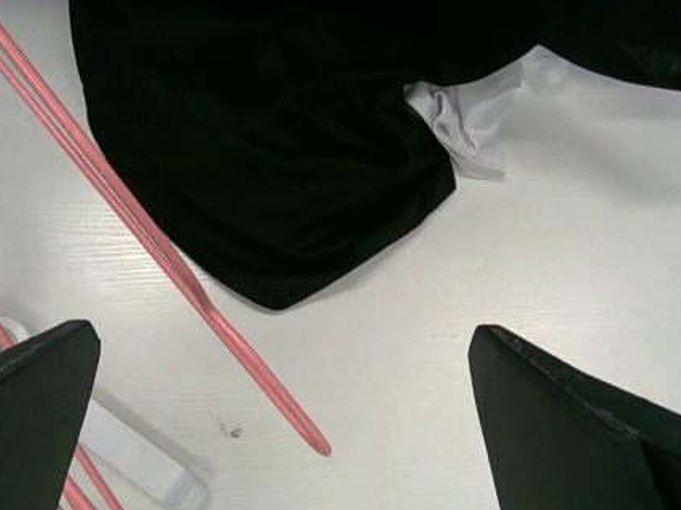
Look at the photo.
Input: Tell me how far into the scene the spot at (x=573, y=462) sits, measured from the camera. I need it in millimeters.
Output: roughly 96 millimeters
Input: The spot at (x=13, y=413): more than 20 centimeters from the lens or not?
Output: no
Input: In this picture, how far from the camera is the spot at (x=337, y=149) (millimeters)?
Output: roughly 505 millimeters
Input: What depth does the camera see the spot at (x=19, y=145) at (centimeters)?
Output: roughly 50.5 centimeters
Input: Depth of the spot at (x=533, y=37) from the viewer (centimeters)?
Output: roughly 46.5 centimeters
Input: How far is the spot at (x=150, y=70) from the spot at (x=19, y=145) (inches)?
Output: roughly 5.0 inches
